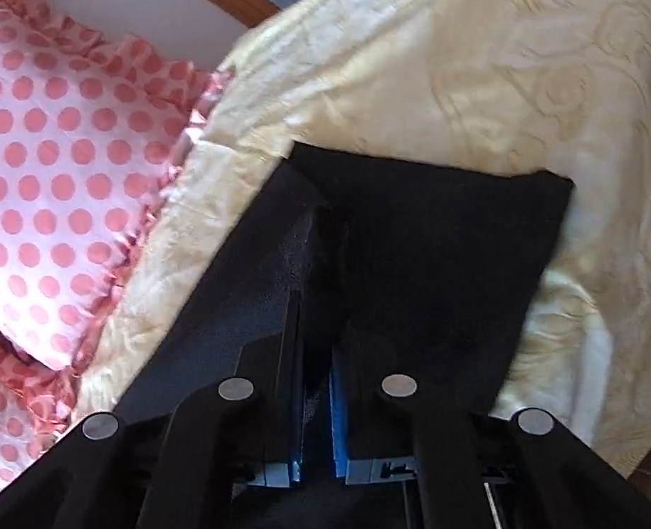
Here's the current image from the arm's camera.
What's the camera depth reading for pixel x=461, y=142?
16.2 centimetres
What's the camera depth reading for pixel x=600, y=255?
11.0 centimetres
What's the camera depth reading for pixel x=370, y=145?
20.8 centimetres
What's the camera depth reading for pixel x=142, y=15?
54.9 centimetres
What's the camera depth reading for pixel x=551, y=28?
14.1 centimetres
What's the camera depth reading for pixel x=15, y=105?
37.8 centimetres
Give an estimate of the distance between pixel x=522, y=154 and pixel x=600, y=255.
4.7 centimetres
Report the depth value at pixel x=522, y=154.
13.8 centimetres
